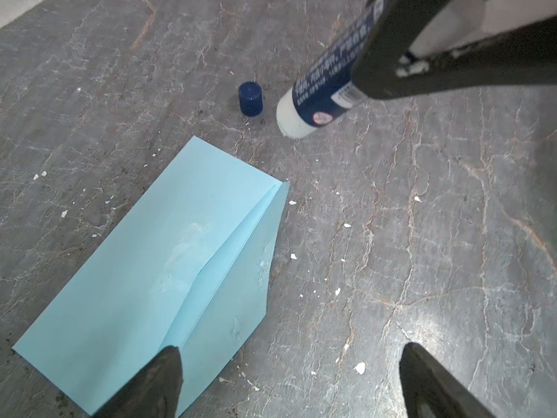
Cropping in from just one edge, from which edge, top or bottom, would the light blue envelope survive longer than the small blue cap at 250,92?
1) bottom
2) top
2

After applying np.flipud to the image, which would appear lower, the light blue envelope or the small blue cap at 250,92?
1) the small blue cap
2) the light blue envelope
1

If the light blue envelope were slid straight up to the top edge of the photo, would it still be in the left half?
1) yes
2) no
1

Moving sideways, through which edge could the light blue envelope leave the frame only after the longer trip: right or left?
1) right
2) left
1

